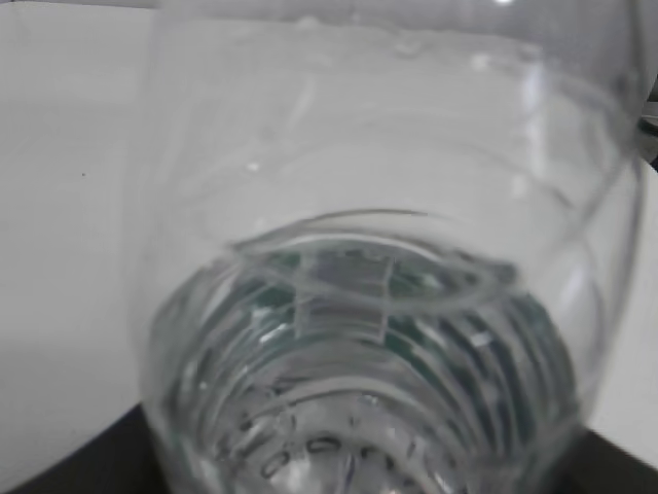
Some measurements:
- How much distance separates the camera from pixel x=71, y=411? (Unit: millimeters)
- 155 mm from the camera.
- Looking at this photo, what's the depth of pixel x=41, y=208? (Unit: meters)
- 0.237 m, roughly.
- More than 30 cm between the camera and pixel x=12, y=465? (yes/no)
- no
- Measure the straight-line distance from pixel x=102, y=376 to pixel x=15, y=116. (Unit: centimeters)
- Somewhere around 21.9 cm.
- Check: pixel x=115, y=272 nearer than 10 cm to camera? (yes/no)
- no
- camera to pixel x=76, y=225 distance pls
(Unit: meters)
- The depth is 0.228 m.
